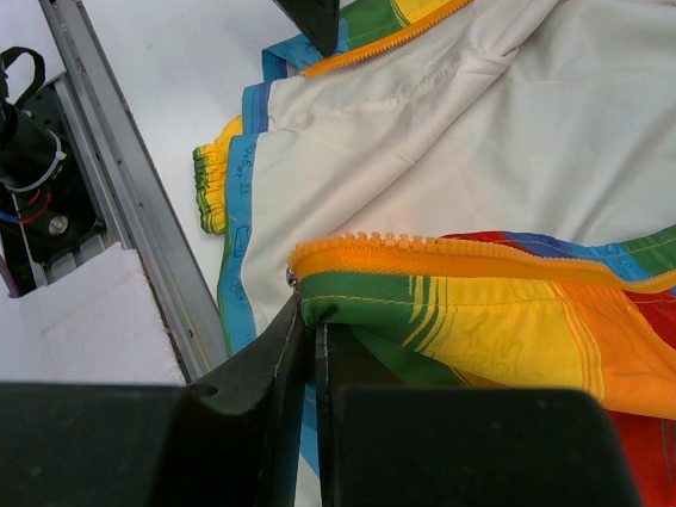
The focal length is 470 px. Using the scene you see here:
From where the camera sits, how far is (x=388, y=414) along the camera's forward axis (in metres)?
0.03

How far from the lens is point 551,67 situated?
0.33 m

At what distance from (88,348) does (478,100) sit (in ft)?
1.18

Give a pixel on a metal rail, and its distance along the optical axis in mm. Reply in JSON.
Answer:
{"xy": [131, 198], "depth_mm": 418}

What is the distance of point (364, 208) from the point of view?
13.48 inches

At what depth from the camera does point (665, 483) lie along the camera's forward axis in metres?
0.23

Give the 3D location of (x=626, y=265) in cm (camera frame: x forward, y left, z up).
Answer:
(27.8, -17.2, -0.7)

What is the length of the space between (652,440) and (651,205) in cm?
14.6

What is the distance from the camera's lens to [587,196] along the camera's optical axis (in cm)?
30.7

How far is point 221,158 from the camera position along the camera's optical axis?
37.9 centimetres

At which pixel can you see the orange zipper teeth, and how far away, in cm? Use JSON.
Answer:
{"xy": [429, 252], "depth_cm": 11.9}

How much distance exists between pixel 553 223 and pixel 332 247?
0.24m

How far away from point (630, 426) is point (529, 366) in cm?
14.8

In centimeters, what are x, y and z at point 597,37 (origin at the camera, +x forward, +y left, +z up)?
(32.5, -18.2, 15.1)

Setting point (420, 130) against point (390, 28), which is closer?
point (420, 130)

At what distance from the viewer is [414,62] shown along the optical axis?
14.02 inches

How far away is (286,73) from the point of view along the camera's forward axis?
16.04 inches

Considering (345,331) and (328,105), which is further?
(328,105)

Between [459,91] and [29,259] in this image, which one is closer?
[459,91]
